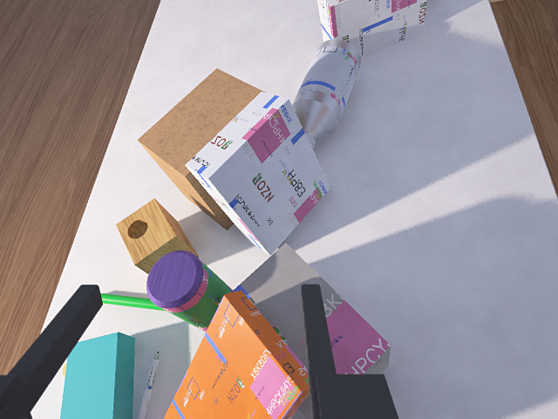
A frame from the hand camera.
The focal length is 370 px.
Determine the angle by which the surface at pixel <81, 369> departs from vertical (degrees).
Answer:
90
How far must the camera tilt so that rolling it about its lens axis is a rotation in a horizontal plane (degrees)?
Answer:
33
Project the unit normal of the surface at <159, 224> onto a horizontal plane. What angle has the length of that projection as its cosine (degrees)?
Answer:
90
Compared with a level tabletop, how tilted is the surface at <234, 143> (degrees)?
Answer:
14
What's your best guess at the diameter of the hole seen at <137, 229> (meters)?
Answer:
0.026
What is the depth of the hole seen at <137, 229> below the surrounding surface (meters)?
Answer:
0.015
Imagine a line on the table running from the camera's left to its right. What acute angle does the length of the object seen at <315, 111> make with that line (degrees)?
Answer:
69
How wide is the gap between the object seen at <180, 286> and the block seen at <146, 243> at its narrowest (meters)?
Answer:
0.062
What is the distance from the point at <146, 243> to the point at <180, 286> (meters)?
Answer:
0.140
